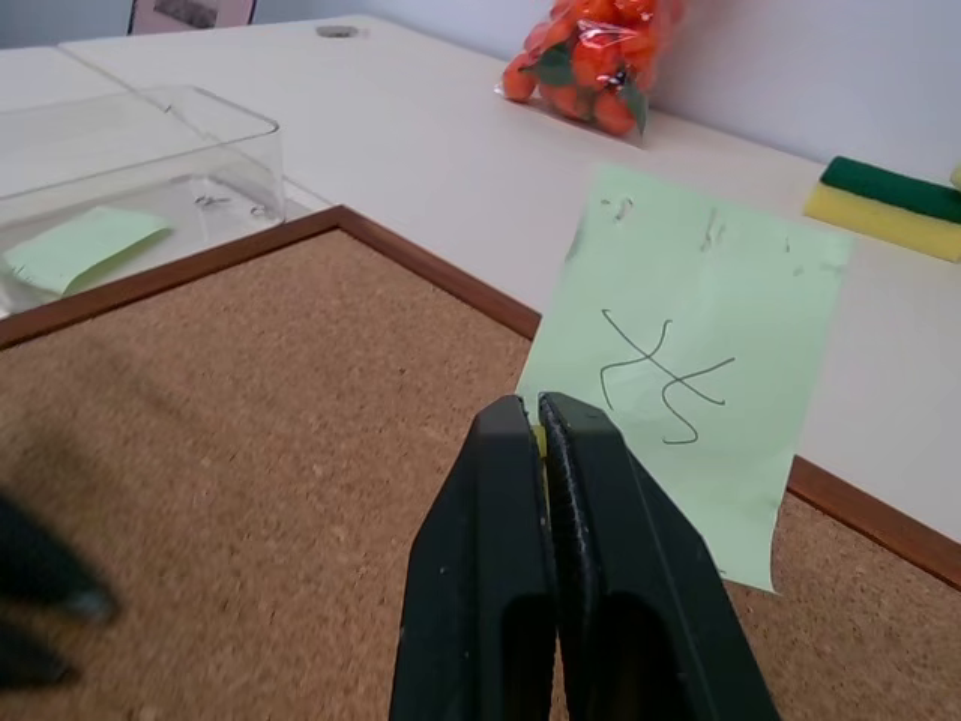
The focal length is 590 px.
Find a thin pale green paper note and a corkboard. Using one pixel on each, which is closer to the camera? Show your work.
Thin pale green paper note: at (685, 323), depth ≈ 11.2 cm
Corkboard: at (242, 436), depth ≈ 19.5 cm
Compare the depths: 11.2 < 19.5
Answer: thin pale green paper note
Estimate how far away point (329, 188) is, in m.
0.370
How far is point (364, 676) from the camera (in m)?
0.141
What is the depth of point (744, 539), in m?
0.116
